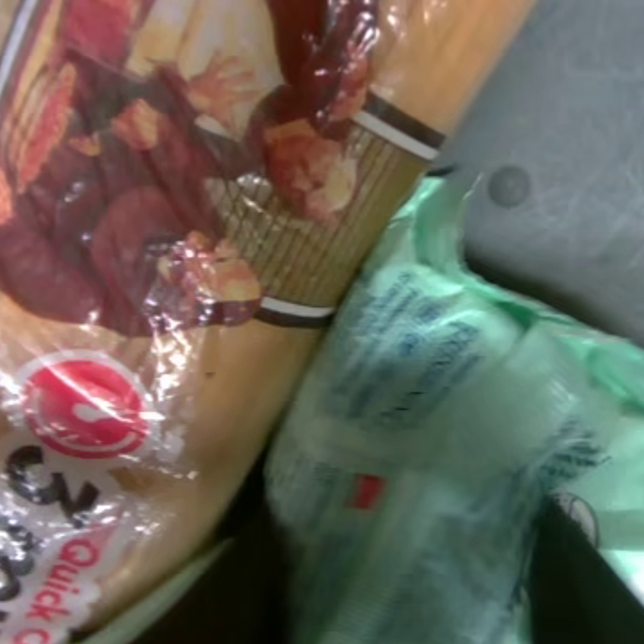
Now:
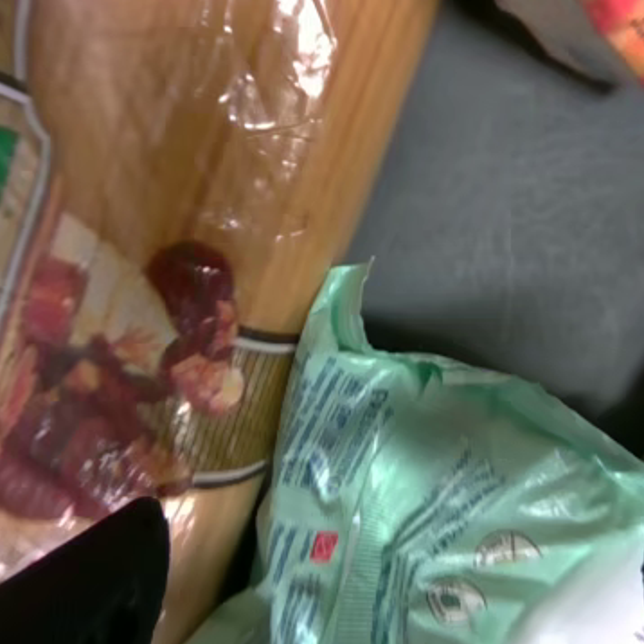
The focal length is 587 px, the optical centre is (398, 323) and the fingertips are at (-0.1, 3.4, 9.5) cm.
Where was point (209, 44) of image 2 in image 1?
out of view
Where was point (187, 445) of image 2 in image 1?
[264, 251]
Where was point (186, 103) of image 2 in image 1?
out of view
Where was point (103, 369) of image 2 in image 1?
[168, 118]
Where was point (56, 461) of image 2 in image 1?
[86, 239]
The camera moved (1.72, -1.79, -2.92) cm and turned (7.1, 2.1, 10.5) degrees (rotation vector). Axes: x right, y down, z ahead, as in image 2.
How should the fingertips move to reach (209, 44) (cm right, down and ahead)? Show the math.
Match in image 1: out of view, so can't triangulate
Estimated depth ≈ 8.8 cm
Right of the camera = (x - centre x) * depth / focal length = (209 - 398) * 8.8 / 587 = -2.8 cm
Down from the camera = (y - centre y) * depth / focal length = (44 - 323) * 8.8 / 587 = -4.2 cm
Offset = (right, down, depth) - fingertips = (-2.8, -4.2, 8.8) - (-0.1, 3.4, 9.5) = (-2.7, -7.6, -0.7) cm
Would the fingertips close on that exact spot? no
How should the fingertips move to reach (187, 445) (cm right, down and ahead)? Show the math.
Match in image 1: (264, 251)
Lens distortion: small
With the camera's turn undone = (264, 251) rotated by (-7.1, -2.1, -10.5) degrees = (238, 351)
Parallax in y = 351 - 445 = -94 px
Pixels from centre = 351 - 323 = 28 px
Depth = (focal length * move down - pixels from centre * move ahead) / parallax = (587 * (-1.79) - 28 * (-2.92)) / (-94) = (-1050.73 - (-81.76)) / (-94) = -968.97 / (-94) = 10.3 cm
Right of the camera = (x - centre x) * depth / focal length = (187 - 398) * 10.3 / 587 = -3.7 cm
Down from the camera = (y - centre y) * depth / focal length = (445 - 323) * 10.3 / 587 = 2.1 cm
Offset = (right, down, depth) - fingertips = (-3.7, 2.1, 10.3) - (-0.1, 3.4, 9.5) = (-3.6, -1.3, 0.8) cm
Would the fingertips close on that exact spot? maybe
